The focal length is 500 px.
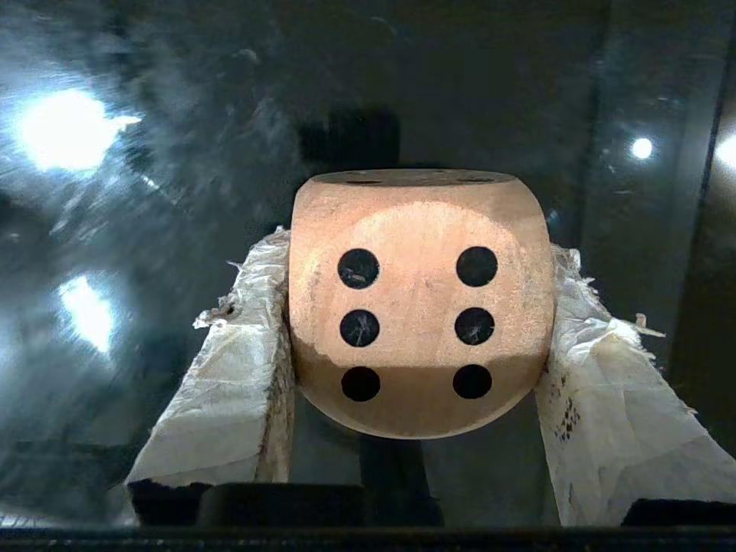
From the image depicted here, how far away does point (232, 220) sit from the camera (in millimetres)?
160

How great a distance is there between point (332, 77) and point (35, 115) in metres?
0.09

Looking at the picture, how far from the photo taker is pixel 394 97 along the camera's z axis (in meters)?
0.15

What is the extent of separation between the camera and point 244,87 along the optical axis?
0.15m

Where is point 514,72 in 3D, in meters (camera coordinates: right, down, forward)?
(0.045, -0.063, 0.153)

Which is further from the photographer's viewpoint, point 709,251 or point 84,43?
point 709,251

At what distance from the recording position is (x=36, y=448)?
7.07 inches

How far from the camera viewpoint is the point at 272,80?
15.0 cm

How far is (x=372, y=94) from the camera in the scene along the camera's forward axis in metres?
0.15

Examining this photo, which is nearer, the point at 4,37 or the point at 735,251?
the point at 4,37

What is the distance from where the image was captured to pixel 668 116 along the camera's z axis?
158mm

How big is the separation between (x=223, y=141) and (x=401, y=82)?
0.191ft

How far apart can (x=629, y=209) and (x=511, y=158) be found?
0.147 ft

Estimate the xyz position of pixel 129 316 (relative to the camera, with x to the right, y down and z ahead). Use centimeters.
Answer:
(-8.2, 1.4, 16.8)

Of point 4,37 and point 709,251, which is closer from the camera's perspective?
point 4,37

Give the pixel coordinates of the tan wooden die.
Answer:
(422, 303)

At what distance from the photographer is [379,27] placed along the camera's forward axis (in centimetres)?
14.7

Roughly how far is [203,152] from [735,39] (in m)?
0.17
